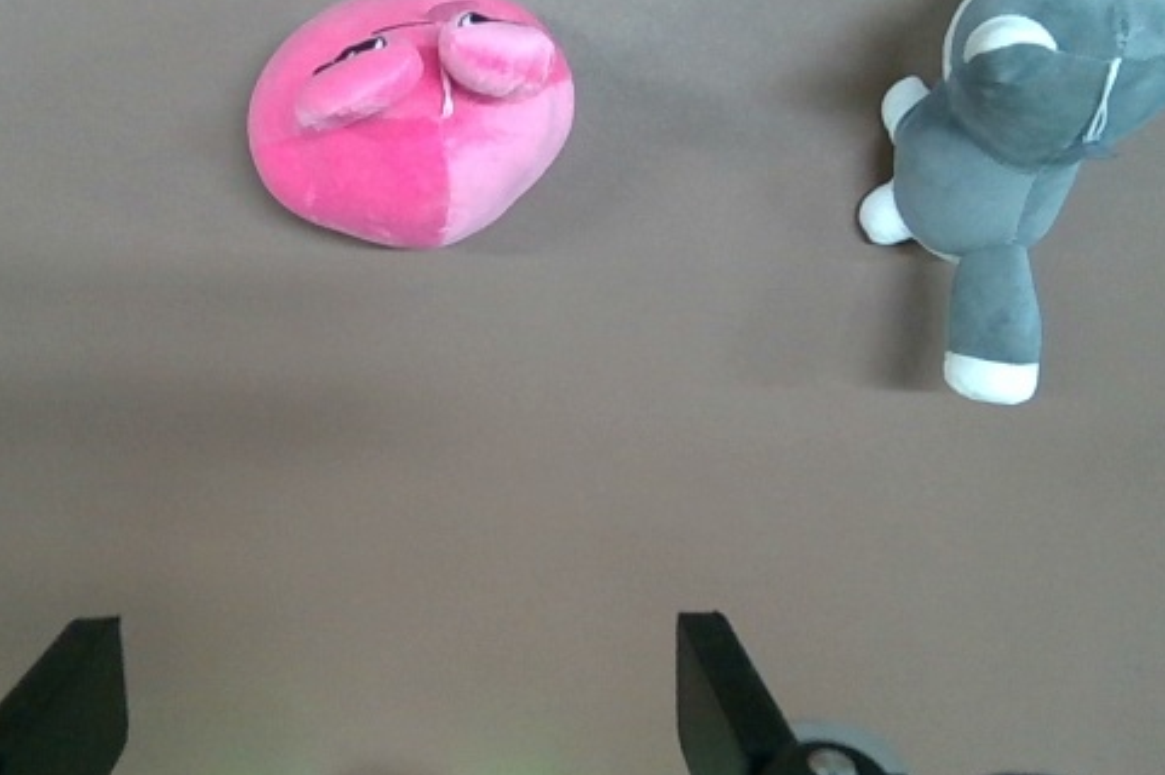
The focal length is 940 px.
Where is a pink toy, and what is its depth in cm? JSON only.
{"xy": [405, 115], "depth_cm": 46.4}
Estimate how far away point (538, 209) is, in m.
0.637
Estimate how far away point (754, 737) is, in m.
0.114
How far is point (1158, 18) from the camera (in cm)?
47.5
